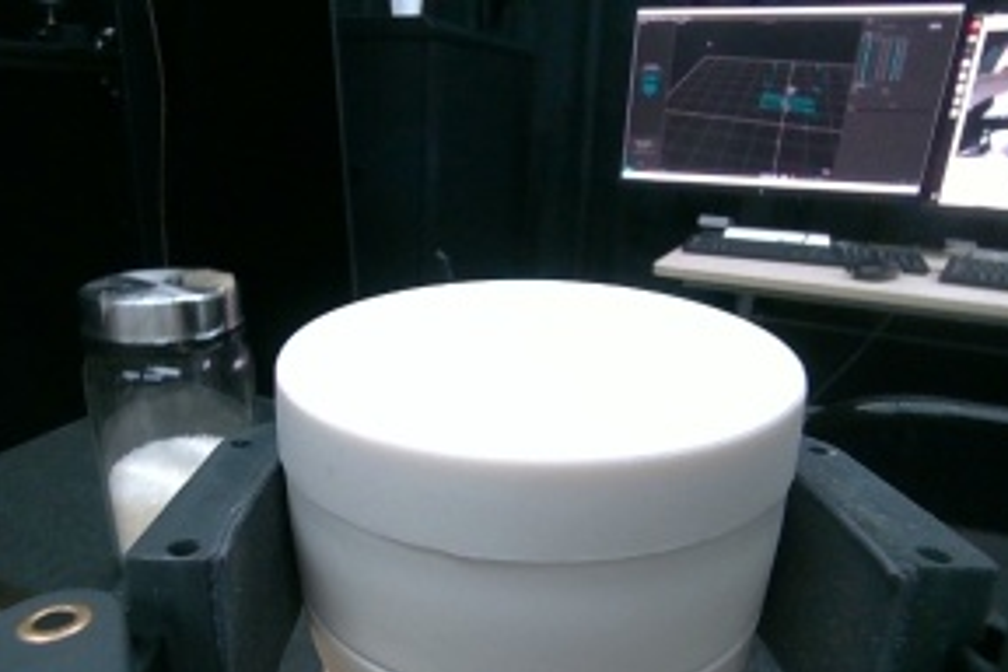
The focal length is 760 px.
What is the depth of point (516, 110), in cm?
196.8
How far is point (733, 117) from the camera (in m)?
1.685
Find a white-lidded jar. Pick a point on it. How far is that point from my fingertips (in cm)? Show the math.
Where the fingertips would meet: pixel (514, 478), depth ≈ 11.2 cm
White-lidded jar: pixel (537, 526), depth ≈ 6.2 cm
Forward = object depth - fingertip depth = 6.2 - 11.2 = -5.0 cm
Right of the fingertips ≈ -0.2 cm
Down from the fingertips ≈ 0.0 cm
Straight-line distance = √(forward² + right² + down²) = √((-5.0)² + (-0.2)² + 0.0²) = 5.0 cm
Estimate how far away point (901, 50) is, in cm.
152.1
